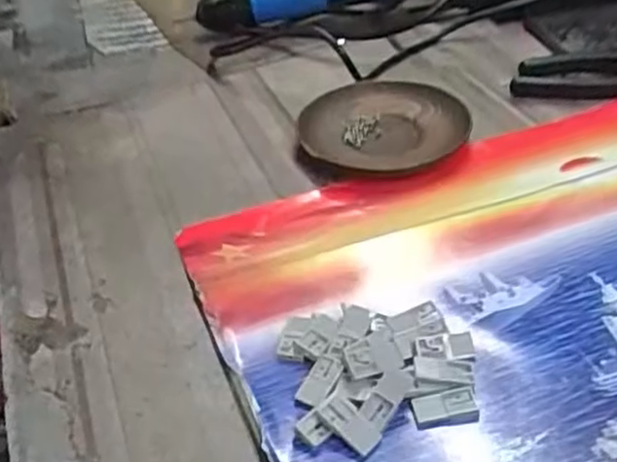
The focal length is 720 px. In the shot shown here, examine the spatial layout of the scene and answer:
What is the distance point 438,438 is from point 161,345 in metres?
0.146

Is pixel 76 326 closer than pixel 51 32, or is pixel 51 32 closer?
pixel 76 326

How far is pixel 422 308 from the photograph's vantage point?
364 mm

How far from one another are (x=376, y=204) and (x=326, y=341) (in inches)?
4.94

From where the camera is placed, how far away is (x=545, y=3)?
24.88 inches

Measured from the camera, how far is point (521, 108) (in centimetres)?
52.9

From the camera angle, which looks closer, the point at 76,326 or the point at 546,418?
the point at 546,418

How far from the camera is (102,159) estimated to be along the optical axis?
52.6 centimetres

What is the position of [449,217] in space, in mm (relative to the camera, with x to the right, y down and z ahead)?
(83, -8, 425)

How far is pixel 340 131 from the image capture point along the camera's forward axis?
50.0cm

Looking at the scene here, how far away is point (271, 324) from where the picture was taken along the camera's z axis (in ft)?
1.200

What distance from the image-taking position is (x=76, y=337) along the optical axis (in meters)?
0.374

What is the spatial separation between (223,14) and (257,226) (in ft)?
1.001

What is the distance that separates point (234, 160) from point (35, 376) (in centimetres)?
21.5

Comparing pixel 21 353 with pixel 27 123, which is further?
pixel 27 123

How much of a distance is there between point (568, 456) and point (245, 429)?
0.459 ft

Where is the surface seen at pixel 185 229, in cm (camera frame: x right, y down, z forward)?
(-7.4, -0.1, 43.3)

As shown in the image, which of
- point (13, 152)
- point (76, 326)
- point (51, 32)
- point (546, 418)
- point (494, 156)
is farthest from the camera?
point (51, 32)

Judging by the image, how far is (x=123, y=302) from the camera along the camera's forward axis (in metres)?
0.391

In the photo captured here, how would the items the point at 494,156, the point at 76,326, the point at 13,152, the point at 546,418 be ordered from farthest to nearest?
the point at 13,152 → the point at 494,156 → the point at 76,326 → the point at 546,418

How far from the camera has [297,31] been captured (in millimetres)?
636

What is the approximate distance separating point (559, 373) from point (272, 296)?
149 millimetres

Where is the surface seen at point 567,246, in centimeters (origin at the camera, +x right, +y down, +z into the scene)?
(14.5, 0.9, 40.1)
